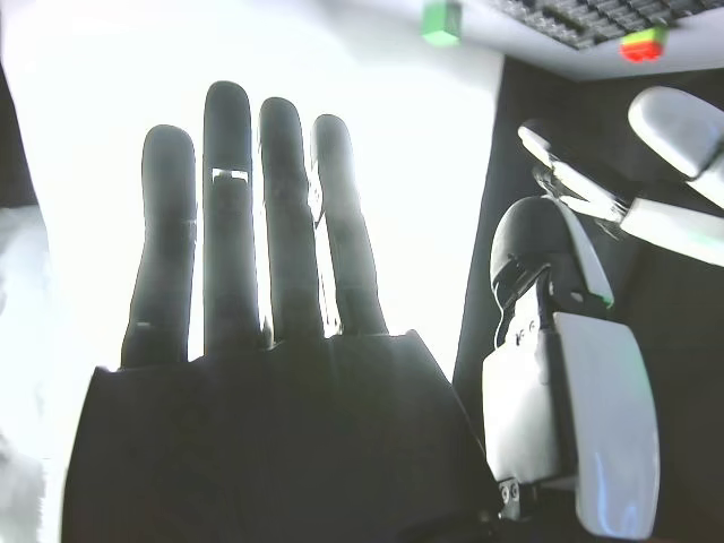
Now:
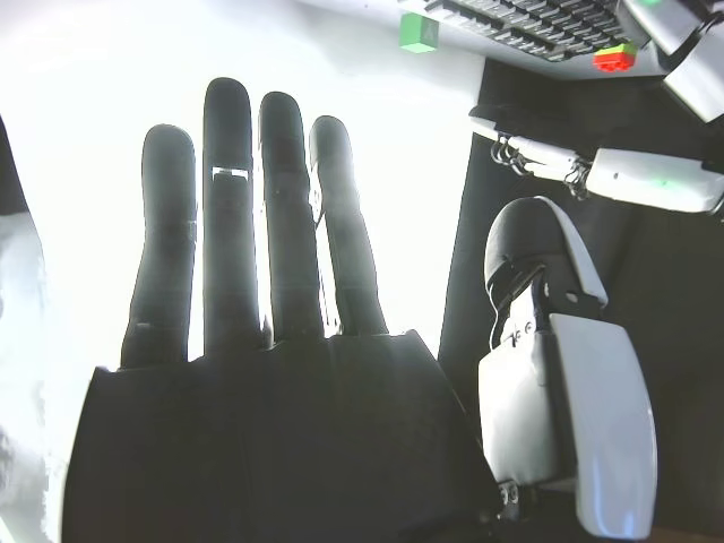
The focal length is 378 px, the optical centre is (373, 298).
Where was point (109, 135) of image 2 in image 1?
[121, 123]
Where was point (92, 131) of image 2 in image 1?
[103, 119]
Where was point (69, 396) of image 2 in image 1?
[71, 397]
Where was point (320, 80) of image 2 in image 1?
[338, 73]
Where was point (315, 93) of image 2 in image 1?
[332, 85]
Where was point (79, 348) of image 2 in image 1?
[84, 347]
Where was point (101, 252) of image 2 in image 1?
[109, 246]
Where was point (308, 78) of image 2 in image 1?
[325, 70]
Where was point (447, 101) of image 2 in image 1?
[467, 96]
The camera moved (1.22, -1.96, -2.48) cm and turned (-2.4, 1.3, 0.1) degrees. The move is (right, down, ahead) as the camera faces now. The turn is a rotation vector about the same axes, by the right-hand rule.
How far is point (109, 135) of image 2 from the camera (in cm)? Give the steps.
Same point in image 1: (121, 123)
Lens distortion: too large to triangulate
Estimated depth ≈ 35.9 cm
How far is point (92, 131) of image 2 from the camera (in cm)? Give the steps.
Same point in image 1: (103, 119)
Lens distortion: too large to triangulate
Estimated depth ≈ 35.1 cm
